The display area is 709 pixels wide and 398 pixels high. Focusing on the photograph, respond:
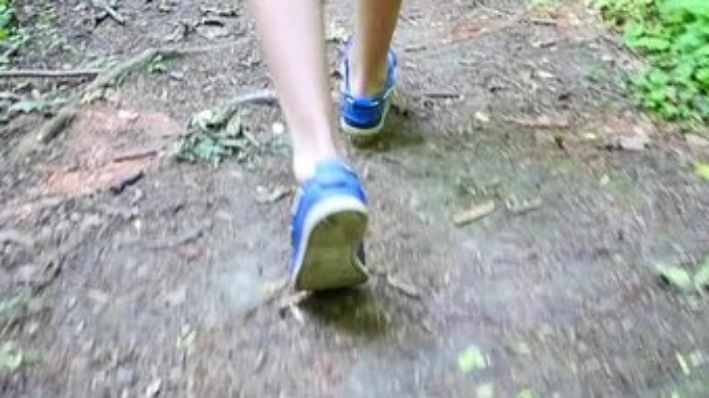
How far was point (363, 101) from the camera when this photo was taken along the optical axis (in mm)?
2227

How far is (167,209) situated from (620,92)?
1213 mm

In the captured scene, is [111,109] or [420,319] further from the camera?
[111,109]

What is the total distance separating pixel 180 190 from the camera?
2.14m

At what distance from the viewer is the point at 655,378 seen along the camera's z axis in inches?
58.8

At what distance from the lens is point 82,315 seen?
1752mm

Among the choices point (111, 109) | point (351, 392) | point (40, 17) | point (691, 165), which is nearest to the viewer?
point (351, 392)

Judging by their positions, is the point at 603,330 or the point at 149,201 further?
the point at 149,201

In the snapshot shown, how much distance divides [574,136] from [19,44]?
165 cm

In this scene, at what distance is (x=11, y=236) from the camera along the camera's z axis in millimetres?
1984

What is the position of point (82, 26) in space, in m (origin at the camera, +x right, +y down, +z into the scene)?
(-0.84, -0.54, 3.04)

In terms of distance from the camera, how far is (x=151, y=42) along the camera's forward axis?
2.93m

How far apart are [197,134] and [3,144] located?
46 centimetres

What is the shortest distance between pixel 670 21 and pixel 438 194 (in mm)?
1068

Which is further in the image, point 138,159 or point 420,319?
point 138,159

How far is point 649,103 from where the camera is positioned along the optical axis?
236 cm

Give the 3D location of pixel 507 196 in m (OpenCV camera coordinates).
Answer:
(0.34, 0.00, 2.06)

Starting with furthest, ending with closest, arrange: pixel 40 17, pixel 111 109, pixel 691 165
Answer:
pixel 40 17 > pixel 111 109 > pixel 691 165

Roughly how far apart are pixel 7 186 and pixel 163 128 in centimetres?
40

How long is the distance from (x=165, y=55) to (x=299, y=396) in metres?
1.56

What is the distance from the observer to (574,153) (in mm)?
2210

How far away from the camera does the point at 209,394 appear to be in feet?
5.11

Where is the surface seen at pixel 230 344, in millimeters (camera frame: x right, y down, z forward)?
(-213, 253, 1667)
